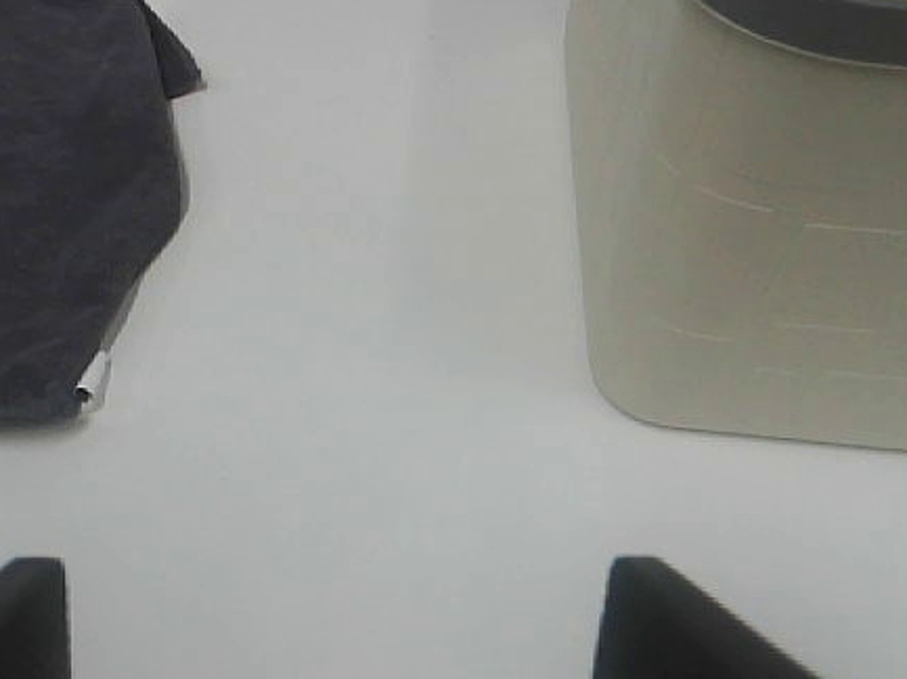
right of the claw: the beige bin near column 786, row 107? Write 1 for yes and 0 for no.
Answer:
1
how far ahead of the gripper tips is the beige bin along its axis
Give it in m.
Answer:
0.217 meters
